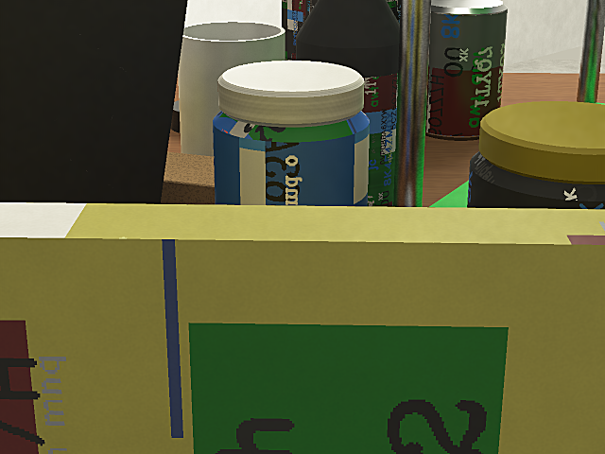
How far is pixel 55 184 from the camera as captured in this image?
0.553 meters

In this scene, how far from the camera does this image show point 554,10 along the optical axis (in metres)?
5.282

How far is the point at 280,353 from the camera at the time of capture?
0.698 feet

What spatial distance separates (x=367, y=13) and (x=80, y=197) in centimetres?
20.3

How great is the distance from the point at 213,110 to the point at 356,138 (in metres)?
0.327

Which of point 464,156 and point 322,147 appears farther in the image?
point 464,156

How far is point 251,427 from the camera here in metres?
0.219

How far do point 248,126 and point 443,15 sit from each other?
44.9cm

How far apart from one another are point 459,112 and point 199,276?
68.9 cm

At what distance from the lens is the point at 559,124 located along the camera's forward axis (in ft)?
1.464

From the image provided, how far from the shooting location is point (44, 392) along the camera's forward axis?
0.218 meters

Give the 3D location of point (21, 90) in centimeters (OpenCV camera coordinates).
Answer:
(-13.5, -6.6, 50.7)

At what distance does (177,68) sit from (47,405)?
36.3 cm

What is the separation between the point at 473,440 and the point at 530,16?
515.6 cm

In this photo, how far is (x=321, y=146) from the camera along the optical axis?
0.435m

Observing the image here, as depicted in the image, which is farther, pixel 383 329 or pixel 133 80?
pixel 133 80

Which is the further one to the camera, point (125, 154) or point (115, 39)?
point (125, 154)

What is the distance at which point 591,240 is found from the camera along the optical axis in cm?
20.5

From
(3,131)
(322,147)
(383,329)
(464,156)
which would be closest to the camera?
(383,329)

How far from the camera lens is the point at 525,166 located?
16.71 inches

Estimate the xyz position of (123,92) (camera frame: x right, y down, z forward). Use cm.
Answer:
(-9.3, -7.0, 54.7)

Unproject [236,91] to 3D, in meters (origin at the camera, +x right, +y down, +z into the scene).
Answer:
(-0.027, -0.056, 0.436)

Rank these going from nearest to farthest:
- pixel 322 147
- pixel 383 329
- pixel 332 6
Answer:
pixel 383 329 → pixel 322 147 → pixel 332 6
